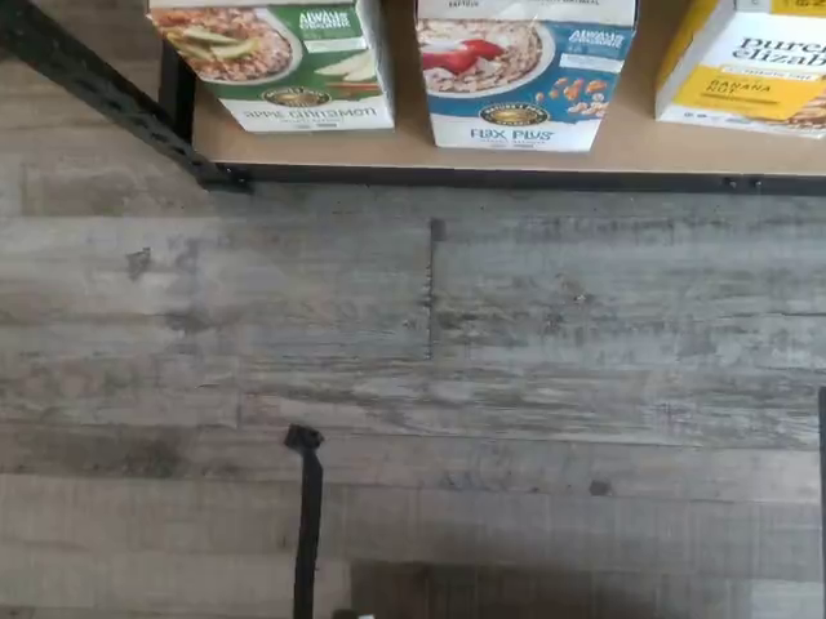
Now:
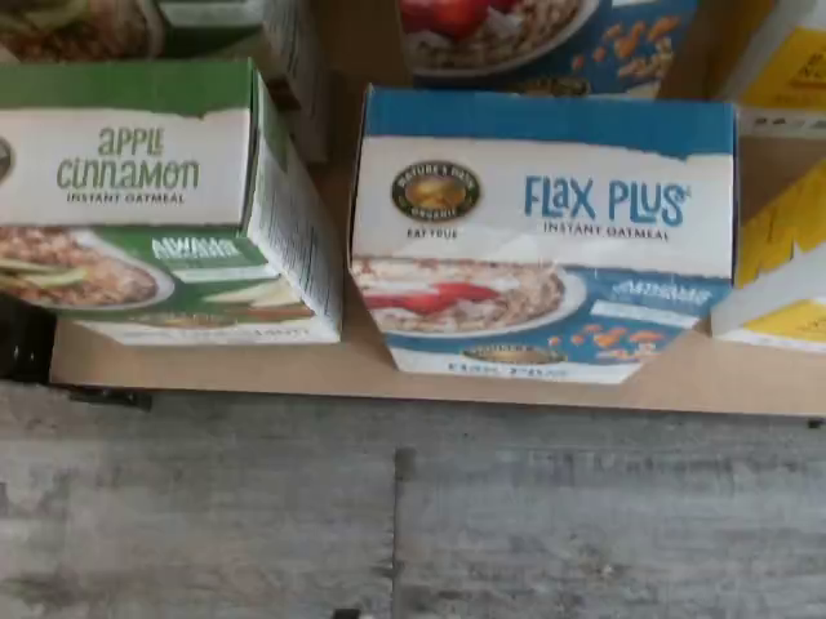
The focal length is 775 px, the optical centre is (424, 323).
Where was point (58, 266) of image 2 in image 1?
[238, 38]
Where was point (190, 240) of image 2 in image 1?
[322, 13]
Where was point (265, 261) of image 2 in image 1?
[361, 33]
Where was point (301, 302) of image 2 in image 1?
[375, 77]
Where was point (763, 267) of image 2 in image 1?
[681, 53]
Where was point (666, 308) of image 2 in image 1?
[602, 55]
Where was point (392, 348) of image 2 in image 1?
[433, 116]
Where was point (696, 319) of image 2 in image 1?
[620, 64]
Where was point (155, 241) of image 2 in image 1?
[302, 14]
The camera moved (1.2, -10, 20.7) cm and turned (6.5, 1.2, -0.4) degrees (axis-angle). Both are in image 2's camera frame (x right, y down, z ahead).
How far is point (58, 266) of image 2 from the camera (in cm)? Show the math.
Same point in image 1: (238, 38)
Lens distortion: small
With the camera's turn undone = (238, 38) rotated by (-6.5, -1.2, 0.4) degrees = (229, 132)
Parallax in x = 229 - 58 = 171 px
Pixels from centre = 229 - 424 = -195 px
Depth = (focal length * move right - pixels from centre * move ahead) / parallax = (775 * 1.2 - (-195) * 20.7) / 171 = (930 - (-4036.5)) / 171 = 4966.5 / 171 = 29.0 cm
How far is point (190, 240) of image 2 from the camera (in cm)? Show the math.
Same point in image 1: (322, 13)
Lens distortion: small
With the camera's turn undone = (322, 13) rotated by (-6.5, -1.2, 0.4) degrees = (311, 110)
Parallax in y = 110 - 240 = -130 px
Pixels from centre = 110 - 323 = -213 px
Depth = (focal length * move down - pixels from centre * move ahead) / parallax = (775 * (-10) - (-213) * 20.7) / (-130) = (-7750 - (-4409.1)) / (-130) = -3340.9 / (-130) = 25.7 cm
